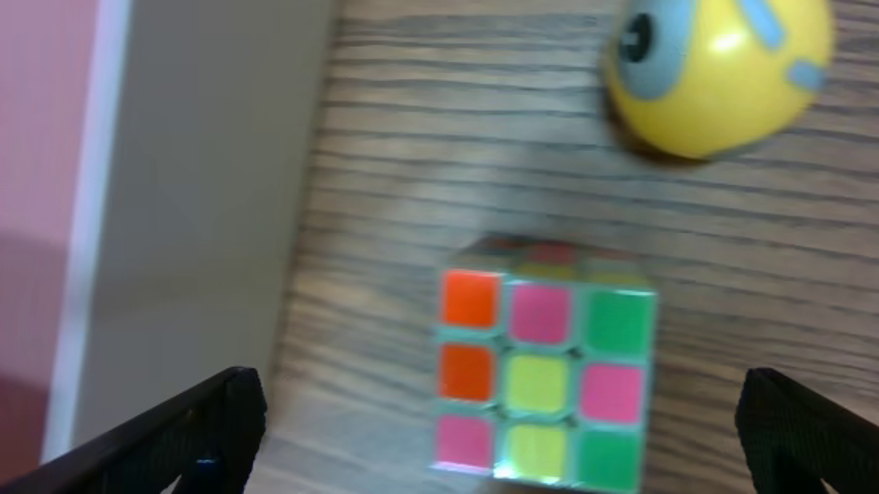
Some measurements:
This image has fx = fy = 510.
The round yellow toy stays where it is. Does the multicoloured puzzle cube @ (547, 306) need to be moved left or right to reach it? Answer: right
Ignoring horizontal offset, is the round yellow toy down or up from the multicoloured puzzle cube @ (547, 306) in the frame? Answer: up
